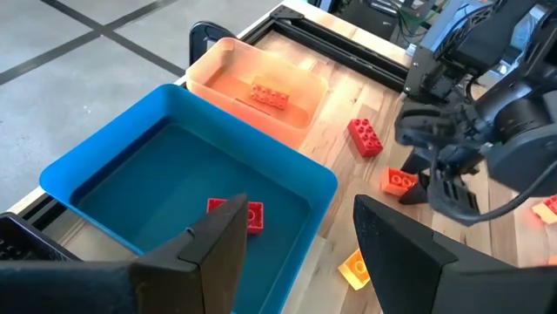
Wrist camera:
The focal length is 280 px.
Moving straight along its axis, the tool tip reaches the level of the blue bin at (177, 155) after 26.1 cm.
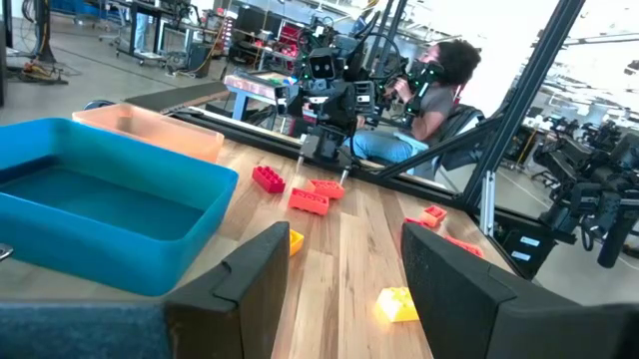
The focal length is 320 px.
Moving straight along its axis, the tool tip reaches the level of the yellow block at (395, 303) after 19.2 cm.
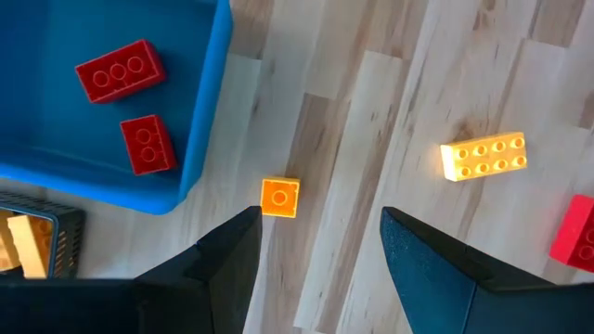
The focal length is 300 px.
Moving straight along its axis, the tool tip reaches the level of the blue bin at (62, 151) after 17.9 cm.
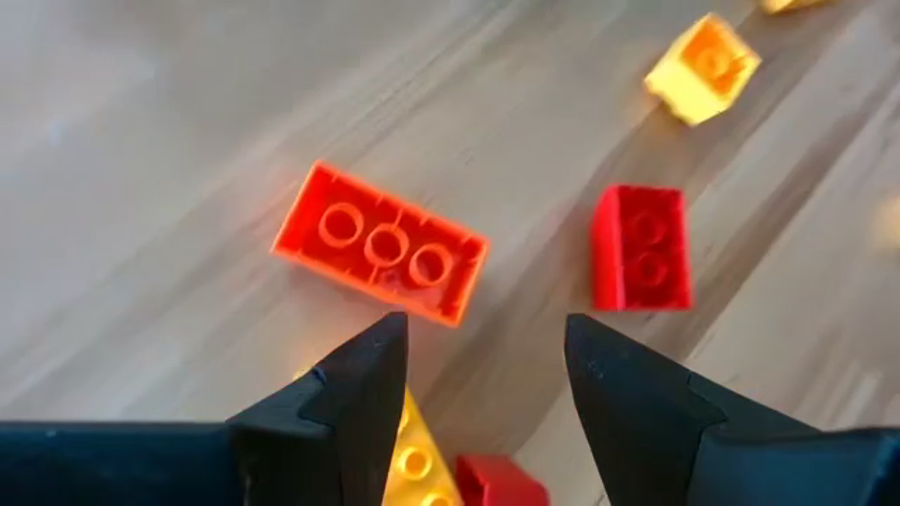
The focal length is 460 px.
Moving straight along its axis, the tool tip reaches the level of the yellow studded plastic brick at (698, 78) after 11.0 cm.
